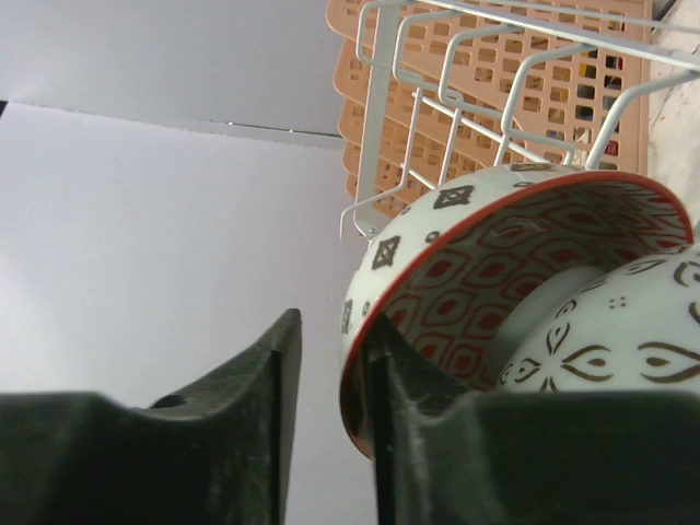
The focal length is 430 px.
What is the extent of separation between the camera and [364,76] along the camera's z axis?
45.0cm

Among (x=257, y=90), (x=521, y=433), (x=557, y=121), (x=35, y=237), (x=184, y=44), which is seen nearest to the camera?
(x=521, y=433)

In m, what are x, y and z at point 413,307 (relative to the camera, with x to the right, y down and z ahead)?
(0.022, 0.015, 0.151)

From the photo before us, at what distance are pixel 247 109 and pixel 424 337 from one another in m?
0.61

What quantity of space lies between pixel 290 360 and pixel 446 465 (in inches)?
2.88

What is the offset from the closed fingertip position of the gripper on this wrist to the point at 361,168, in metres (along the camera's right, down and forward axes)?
(0.013, -0.085, 0.150)

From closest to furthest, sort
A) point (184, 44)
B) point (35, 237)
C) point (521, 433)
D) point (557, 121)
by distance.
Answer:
point (521, 433)
point (557, 121)
point (184, 44)
point (35, 237)

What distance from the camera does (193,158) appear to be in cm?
72.0

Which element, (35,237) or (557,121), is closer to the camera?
(557,121)

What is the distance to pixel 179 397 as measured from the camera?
76mm

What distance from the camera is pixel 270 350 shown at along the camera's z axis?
103 millimetres

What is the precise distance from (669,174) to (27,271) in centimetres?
82.9

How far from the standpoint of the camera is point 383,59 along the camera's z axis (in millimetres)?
260

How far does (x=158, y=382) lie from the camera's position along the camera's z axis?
608 mm

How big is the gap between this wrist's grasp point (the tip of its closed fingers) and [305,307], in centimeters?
48.6

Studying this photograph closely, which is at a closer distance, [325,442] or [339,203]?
[325,442]

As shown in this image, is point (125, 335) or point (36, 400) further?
point (125, 335)

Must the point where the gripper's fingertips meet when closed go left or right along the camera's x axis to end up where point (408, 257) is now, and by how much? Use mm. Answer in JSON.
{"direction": "right", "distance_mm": 22}

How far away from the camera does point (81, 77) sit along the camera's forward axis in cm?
66.2

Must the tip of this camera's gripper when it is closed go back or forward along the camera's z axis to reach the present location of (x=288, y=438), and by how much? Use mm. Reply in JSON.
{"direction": "back", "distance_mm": 39}

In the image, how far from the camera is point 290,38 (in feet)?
1.70

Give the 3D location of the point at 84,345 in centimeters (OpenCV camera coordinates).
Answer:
(-39.6, 11.9, 63.2)

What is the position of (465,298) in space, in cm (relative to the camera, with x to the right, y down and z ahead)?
(4.2, 1.2, 15.9)

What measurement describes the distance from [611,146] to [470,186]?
282 millimetres

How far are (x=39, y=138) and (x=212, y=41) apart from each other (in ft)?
1.42

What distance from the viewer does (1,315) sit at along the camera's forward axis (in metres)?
0.66
